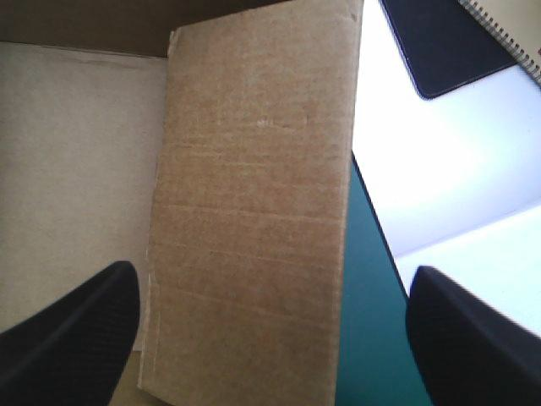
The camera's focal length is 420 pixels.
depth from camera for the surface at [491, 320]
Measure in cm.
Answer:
8.9cm
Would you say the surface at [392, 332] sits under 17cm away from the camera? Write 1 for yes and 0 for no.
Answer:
0
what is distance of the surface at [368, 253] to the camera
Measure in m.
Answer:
0.292m
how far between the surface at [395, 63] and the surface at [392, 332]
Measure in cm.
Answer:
19.7cm
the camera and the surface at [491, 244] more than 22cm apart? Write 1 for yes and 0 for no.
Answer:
1
